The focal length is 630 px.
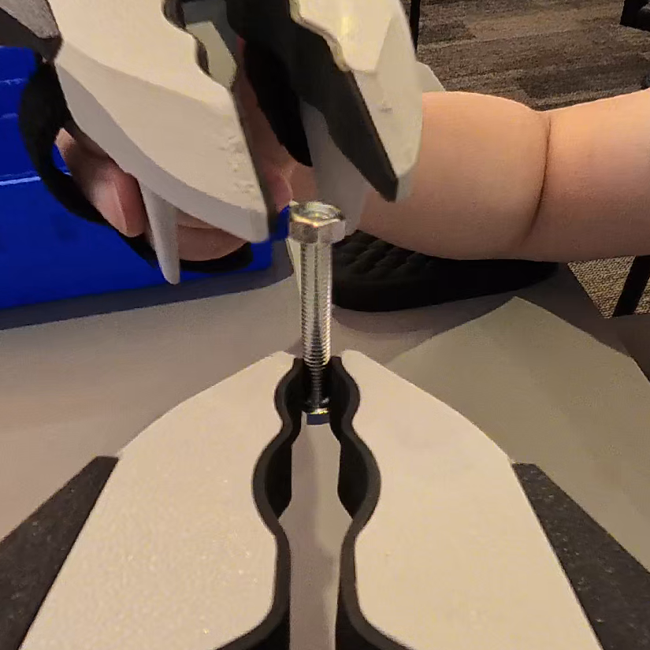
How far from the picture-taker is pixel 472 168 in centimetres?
36.8

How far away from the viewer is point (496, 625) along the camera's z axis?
0.068m

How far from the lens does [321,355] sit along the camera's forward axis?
0.420 feet

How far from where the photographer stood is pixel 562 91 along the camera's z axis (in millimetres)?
2196

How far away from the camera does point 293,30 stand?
13.6 cm
